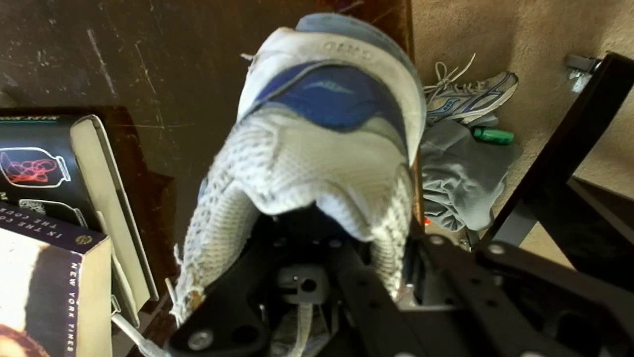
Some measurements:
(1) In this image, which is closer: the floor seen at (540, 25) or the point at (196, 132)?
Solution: The point at (196, 132) is closer to the camera.
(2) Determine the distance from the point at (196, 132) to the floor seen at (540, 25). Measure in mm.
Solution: It comes to 884 mm.
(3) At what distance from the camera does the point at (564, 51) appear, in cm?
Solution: 83.0 cm from the camera.
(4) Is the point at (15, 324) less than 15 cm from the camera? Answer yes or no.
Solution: no
